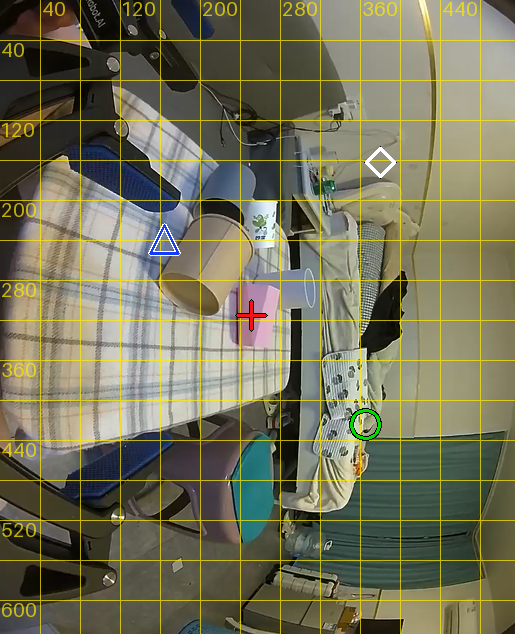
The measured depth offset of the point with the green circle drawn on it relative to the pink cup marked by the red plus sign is 1.299 m.
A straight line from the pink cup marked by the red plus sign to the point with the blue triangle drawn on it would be 0.176 m long.
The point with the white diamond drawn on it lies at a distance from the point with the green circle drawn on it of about 1.745 m.
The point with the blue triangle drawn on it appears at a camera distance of 0.288 m.
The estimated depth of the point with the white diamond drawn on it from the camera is 1.241 m.
